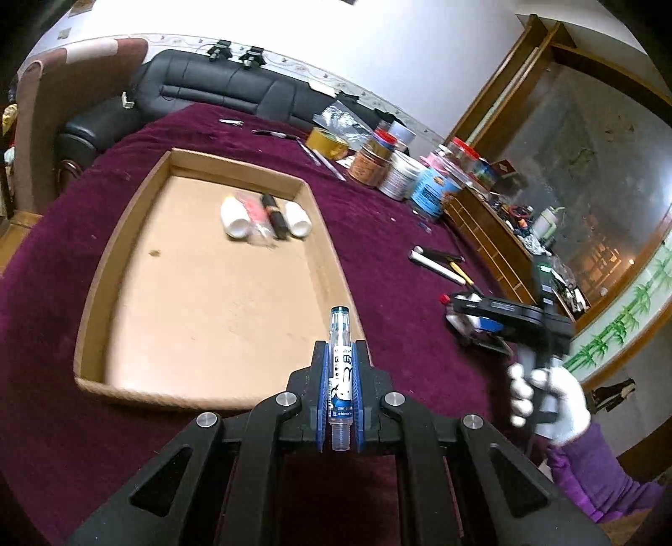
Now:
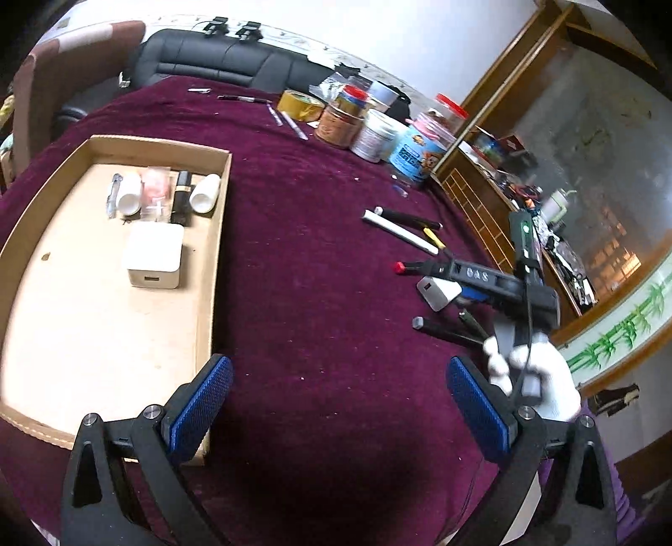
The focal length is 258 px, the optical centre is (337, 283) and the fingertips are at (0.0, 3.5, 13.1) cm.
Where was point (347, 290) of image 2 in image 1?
[416, 320]
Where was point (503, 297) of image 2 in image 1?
[527, 325]
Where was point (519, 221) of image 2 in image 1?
[537, 261]
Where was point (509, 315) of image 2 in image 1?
[531, 342]
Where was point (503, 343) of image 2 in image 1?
[525, 367]
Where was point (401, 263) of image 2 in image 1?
[446, 296]
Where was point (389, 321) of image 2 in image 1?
[448, 344]
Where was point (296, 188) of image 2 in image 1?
[355, 231]
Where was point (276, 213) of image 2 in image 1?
[351, 257]
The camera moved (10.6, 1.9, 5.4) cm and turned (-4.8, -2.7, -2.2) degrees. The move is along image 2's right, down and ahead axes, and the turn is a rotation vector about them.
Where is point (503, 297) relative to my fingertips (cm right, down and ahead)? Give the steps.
In image 1: (527, 325)
Lens distortion: too large to triangulate
Depth ≈ 20.6 cm
Right of the camera ≈ 15.6 cm
Down from the camera ≈ 1.3 cm
Offset = (right, down, depth) − fingertips = (15.6, 1.3, 20.6) − (0.0, 3.5, 13.1) = (15.6, -2.2, 7.5) cm
Is that point where the fingertips would close? no
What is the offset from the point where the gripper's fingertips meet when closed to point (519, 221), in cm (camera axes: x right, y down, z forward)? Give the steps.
In image 1: (537, 261)
Lens distortion: too large to triangulate
Depth ≈ 21.8 cm
Right of the camera ≈ 19.3 cm
Down from the camera ≈ -6.6 cm
Offset = (right, down, depth) − fingertips = (19.3, -6.6, 21.8) − (0.0, 3.5, 13.1) = (19.3, -10.1, 8.7) cm
Is that point where the fingertips would close? no
